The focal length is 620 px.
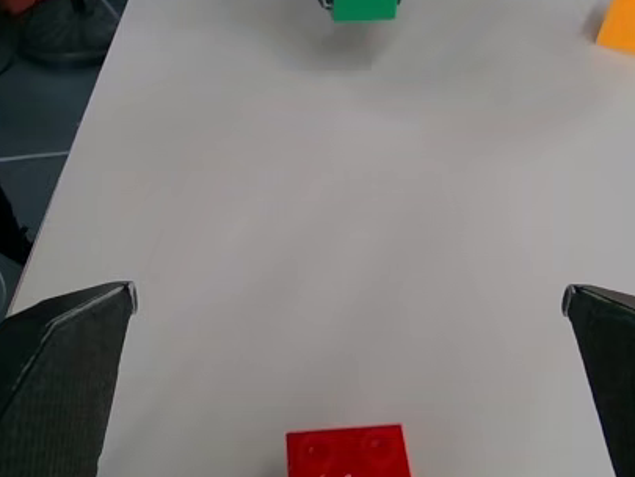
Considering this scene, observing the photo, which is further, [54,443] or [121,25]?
[121,25]

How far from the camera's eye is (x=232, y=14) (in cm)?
36.6

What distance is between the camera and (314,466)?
0.505 feet

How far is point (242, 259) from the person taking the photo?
243 millimetres

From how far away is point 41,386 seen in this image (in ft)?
0.223

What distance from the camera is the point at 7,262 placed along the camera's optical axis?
412 millimetres

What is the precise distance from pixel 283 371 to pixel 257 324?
2.2cm

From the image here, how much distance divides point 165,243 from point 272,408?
0.283 ft

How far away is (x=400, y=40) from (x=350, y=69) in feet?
0.135

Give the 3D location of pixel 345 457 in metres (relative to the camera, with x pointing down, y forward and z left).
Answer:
(0.055, 0.155, -0.007)

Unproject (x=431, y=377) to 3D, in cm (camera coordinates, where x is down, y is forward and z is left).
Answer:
(4.6, 20.4, -3.8)

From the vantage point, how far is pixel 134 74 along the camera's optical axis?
32.8cm

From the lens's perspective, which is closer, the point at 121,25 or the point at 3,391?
the point at 3,391

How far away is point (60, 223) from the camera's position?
10.05 inches

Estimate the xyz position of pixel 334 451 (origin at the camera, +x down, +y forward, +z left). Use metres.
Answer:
(0.054, 0.156, -0.004)

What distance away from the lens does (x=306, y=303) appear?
0.748ft

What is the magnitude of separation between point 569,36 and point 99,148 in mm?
266

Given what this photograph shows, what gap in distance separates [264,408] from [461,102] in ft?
0.624

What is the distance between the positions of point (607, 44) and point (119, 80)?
0.885 ft

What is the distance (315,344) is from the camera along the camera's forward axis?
216 mm
